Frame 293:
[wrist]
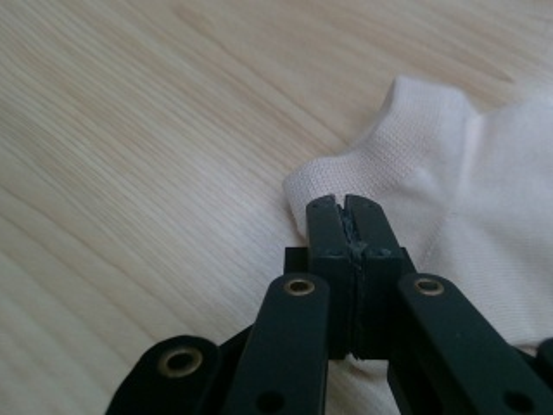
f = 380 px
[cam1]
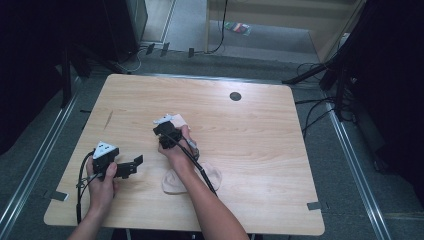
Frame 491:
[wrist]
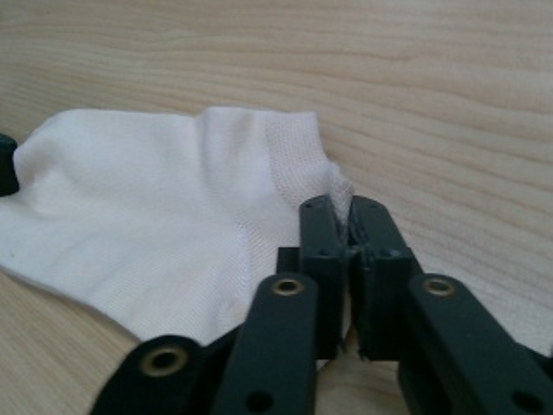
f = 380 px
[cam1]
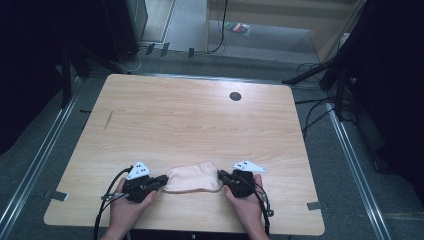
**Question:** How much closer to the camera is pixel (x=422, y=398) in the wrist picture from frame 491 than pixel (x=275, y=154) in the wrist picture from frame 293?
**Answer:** 0.083 meters.

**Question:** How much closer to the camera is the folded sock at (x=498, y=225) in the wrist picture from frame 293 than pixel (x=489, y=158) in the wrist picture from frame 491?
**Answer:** 0.026 meters.

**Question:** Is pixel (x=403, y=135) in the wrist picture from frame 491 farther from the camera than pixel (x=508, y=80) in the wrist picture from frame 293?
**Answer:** No.

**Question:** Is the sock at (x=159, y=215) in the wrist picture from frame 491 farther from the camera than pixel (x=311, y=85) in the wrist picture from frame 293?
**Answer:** No.

